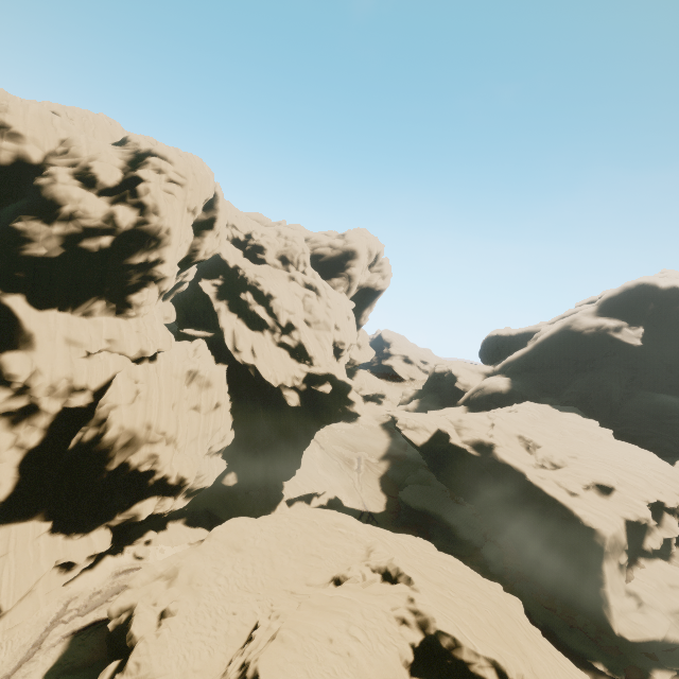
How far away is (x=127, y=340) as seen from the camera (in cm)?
2973

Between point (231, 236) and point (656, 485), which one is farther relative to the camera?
point (231, 236)

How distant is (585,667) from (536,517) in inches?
488

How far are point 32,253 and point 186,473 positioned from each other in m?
22.5

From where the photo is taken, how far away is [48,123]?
31.8 m

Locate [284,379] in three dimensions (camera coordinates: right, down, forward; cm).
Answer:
(-744, 542, 4622)

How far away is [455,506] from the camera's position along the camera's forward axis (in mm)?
53562

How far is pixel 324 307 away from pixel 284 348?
11.0 meters

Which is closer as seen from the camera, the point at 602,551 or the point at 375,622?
the point at 375,622

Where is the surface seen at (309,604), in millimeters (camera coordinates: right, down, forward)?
(-1490, 13048, 16734)

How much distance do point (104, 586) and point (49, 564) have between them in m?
4.90

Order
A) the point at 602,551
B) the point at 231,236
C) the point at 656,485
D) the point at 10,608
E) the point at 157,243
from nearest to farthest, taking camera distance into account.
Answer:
the point at 10,608
the point at 157,243
the point at 602,551
the point at 656,485
the point at 231,236

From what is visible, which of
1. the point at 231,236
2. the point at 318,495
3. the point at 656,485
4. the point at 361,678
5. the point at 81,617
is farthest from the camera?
the point at 231,236

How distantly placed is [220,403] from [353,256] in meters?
49.9

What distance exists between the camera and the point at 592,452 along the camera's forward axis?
44.6 m

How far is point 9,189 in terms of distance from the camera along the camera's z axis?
95.5 feet

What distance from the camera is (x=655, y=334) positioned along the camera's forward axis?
65562mm

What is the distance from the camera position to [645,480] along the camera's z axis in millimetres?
39531

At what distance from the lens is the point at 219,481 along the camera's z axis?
135ft

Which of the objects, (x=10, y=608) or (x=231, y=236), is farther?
(x=231, y=236)

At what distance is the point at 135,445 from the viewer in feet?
93.9

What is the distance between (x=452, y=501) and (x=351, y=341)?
3123 cm

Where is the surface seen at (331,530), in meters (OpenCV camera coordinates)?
(-0.61, 14.74, 26.14)
